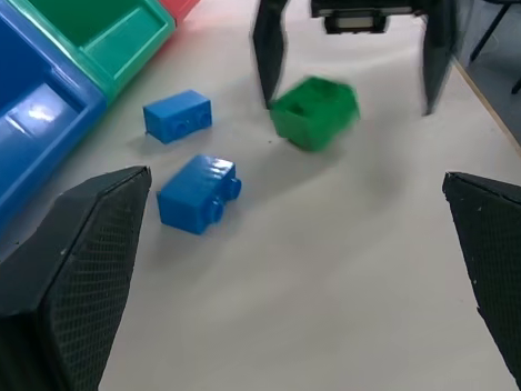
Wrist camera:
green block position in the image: 314,112
